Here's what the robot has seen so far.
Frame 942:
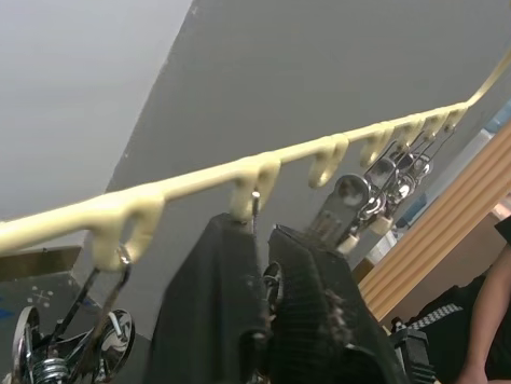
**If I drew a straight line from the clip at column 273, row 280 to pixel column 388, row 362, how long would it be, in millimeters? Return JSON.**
{"result_mm": 28}

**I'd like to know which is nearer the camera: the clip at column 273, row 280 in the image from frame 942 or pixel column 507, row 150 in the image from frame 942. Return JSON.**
{"result": "clip at column 273, row 280 in the image from frame 942"}

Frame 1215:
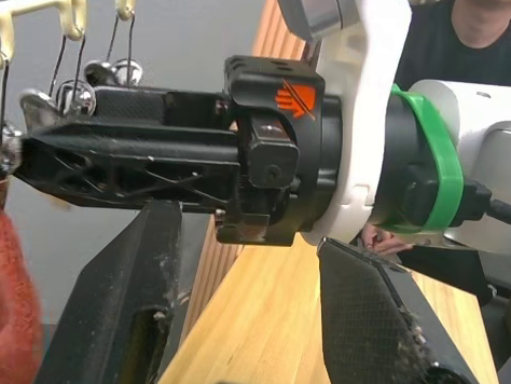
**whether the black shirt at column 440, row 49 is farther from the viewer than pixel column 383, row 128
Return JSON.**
{"result": true}

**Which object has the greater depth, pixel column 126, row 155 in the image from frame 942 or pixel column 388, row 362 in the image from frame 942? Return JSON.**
{"result": "pixel column 126, row 155 in the image from frame 942"}

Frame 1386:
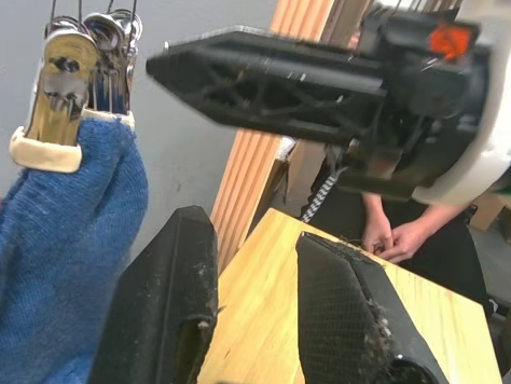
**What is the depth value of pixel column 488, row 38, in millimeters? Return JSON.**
{"result_mm": 129}

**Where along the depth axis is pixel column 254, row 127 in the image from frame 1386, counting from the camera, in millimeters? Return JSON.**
{"result_mm": 133}

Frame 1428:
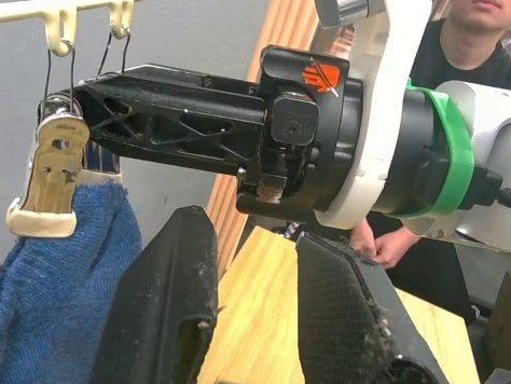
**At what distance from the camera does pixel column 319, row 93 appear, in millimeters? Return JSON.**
{"result_mm": 129}

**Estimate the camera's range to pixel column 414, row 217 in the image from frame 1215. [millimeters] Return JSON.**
{"result_mm": 132}

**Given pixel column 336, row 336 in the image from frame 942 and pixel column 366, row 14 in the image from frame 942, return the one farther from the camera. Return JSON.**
{"result": "pixel column 366, row 14 in the image from frame 942"}

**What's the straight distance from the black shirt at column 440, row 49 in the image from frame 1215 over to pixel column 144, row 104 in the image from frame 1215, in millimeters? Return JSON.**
{"result_mm": 953}

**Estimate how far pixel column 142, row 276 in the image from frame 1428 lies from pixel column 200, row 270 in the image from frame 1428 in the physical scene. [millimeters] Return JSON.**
{"result_mm": 10}

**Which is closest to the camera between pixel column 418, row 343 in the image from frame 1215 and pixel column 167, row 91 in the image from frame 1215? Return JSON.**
{"result": "pixel column 418, row 343 in the image from frame 1215"}

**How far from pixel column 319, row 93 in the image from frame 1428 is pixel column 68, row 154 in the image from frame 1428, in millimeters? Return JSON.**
{"result_mm": 76}

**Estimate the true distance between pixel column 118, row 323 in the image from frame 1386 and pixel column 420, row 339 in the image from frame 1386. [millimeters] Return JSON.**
{"result_mm": 46}

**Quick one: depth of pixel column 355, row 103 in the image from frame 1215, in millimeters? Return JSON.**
{"result_mm": 122}

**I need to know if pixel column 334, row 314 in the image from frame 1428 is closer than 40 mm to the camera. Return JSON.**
{"result": false}

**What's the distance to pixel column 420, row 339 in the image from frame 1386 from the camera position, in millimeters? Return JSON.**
{"result_mm": 66}

